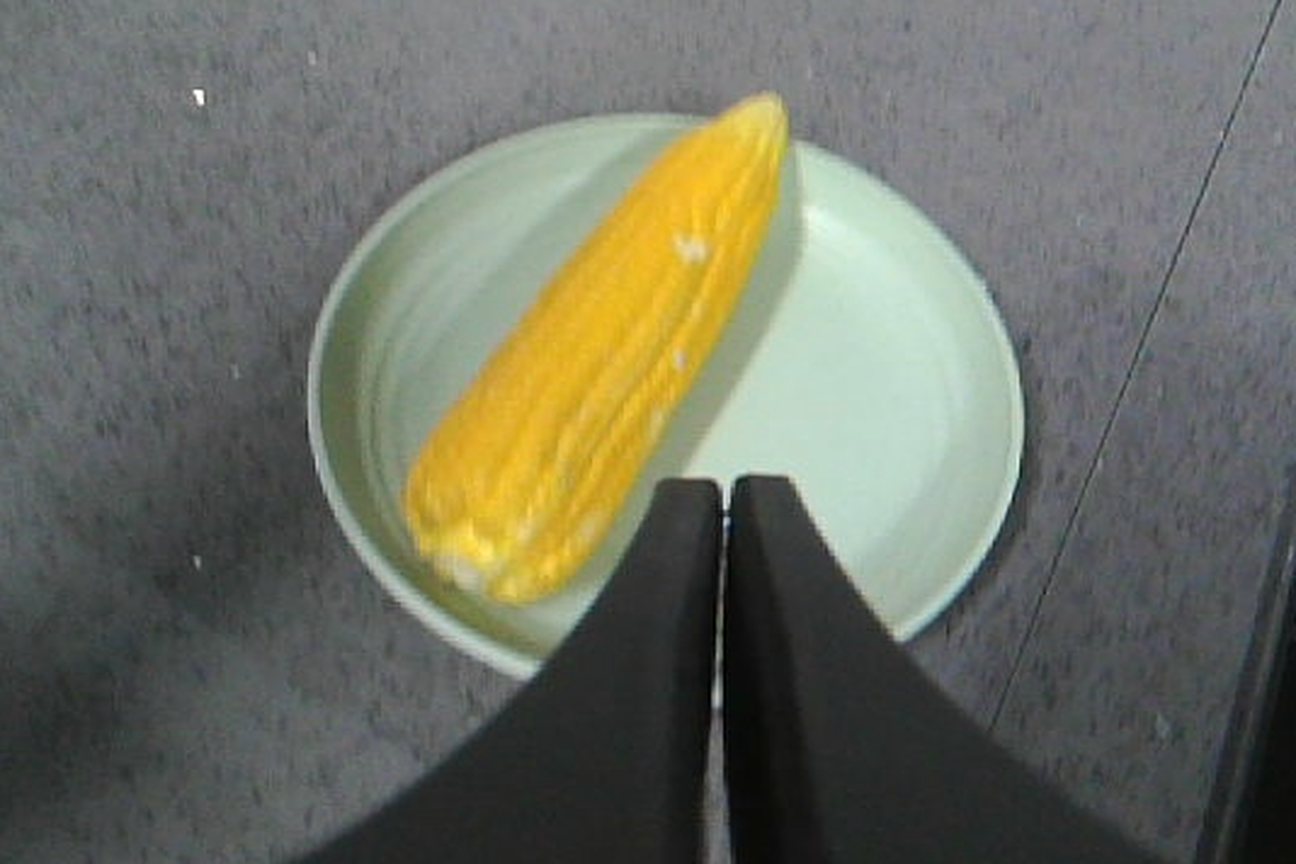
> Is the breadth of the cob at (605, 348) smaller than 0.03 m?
No.
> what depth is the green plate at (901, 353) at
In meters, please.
It's 0.366 m away.
